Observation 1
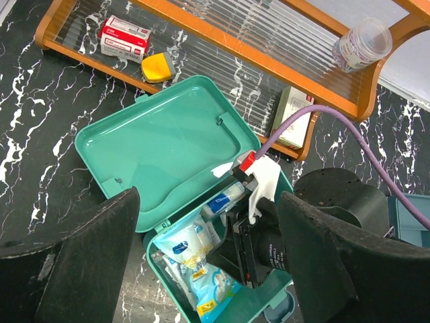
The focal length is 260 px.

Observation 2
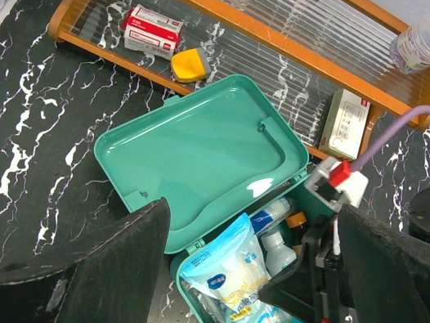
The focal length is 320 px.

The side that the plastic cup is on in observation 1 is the right.
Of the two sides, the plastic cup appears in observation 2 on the right.
